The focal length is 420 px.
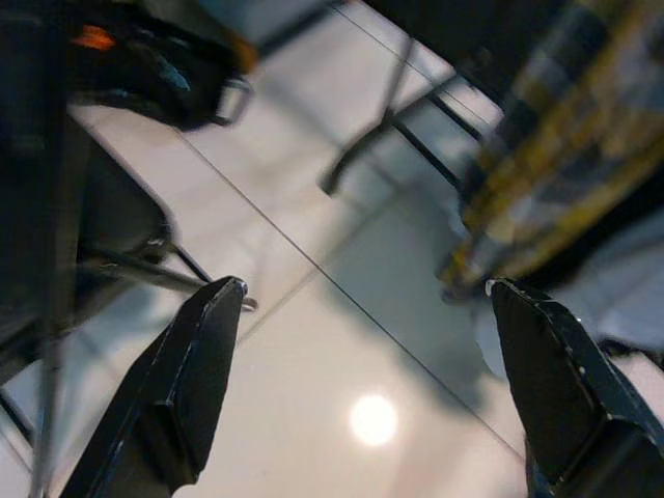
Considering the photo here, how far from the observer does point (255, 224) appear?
82.5 centimetres

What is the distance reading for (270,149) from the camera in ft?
2.91

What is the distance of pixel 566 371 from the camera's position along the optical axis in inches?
2.97

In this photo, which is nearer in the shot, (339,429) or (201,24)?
(339,429)

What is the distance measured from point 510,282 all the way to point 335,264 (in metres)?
0.71

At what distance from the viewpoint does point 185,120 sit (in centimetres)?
86.6

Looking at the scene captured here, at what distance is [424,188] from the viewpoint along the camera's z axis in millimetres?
904

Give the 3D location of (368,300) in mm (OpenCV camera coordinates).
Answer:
(68, 99, 798)

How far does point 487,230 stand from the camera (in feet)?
1.75

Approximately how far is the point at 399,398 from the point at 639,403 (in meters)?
0.71

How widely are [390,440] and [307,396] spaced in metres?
0.16

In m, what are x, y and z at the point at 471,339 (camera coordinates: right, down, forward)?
(0.265, 0.175, 0.797)

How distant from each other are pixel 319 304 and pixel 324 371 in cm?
12.2

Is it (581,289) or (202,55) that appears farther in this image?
(202,55)

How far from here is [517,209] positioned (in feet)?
1.60

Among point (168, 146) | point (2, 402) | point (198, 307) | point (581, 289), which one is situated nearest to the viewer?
point (198, 307)

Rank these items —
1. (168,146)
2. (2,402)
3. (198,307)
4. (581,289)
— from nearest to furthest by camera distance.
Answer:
(198,307) < (581,289) < (2,402) < (168,146)

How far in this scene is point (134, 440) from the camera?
0.210 ft

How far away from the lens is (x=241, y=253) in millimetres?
801

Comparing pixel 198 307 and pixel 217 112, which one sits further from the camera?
pixel 217 112

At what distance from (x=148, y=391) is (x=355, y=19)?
118.1 centimetres

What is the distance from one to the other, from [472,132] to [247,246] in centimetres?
52.4

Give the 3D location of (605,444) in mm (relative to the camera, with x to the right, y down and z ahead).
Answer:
(45, 32, 68)
